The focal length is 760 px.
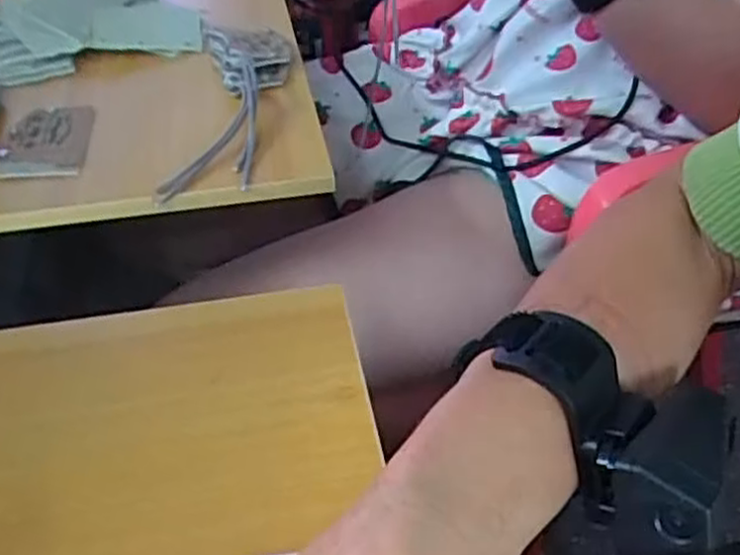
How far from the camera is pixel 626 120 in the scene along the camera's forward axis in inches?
24.23

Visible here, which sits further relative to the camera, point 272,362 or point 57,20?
point 57,20

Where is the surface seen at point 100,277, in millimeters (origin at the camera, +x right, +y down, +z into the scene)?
(-259, 0, 732)

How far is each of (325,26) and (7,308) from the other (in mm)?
453

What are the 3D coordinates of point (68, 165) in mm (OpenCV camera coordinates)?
(-193, -72, 489)

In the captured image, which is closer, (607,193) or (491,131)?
(607,193)

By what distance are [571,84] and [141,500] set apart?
475mm

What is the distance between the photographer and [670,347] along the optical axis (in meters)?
0.296

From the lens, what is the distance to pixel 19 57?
0.582 m

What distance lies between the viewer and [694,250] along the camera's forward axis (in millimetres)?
306

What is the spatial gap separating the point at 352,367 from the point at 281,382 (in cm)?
3.8

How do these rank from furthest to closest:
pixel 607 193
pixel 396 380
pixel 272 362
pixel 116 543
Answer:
pixel 396 380, pixel 607 193, pixel 272 362, pixel 116 543

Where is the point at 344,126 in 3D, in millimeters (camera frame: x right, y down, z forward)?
(-24, -146, 734)

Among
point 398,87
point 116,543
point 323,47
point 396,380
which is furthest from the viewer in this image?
point 323,47

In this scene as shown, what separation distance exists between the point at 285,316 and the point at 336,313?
29 millimetres

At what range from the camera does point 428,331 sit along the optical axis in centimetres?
59.6

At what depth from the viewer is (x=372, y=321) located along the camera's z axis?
1.925ft

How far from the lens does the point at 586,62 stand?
621 millimetres

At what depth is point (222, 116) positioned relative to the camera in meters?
0.562

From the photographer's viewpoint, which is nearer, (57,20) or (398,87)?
(57,20)

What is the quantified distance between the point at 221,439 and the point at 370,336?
0.240 m

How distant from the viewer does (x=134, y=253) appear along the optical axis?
2.380 feet

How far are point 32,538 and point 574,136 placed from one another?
49.2 centimetres
